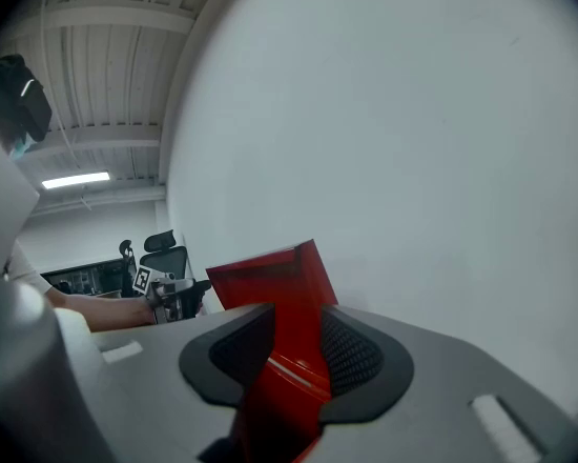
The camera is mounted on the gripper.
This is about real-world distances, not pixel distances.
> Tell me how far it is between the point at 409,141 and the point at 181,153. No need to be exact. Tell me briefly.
Just about 131 centimeters.
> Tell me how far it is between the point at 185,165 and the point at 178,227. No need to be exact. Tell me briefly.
Just about 56 centimeters.
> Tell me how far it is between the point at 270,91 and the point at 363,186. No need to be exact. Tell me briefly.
Just about 34 centimeters.
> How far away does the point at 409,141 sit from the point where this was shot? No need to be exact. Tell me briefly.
That's 16 centimeters.
